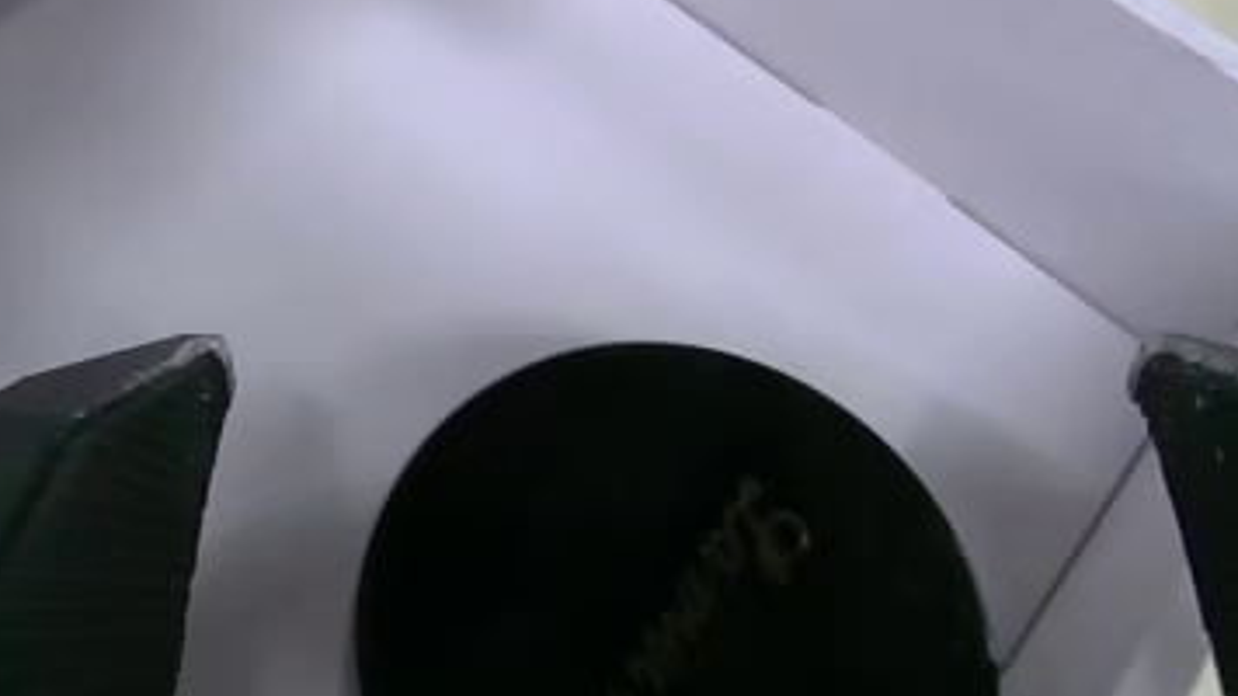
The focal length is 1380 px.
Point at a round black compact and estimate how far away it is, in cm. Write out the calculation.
Pixel: (676, 680)
Endpoints: (356, 673), (992, 673)
Apparent size = 992 − 356 = 636 px
True size ≈ 4.1 cm
Depth = focal length × true size ÷ apparent size = 1380 × 4.1 ÷ 636 = 8.9 cm
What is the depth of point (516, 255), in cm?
15.4
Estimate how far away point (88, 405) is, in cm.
7.3
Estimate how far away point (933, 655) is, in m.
0.090
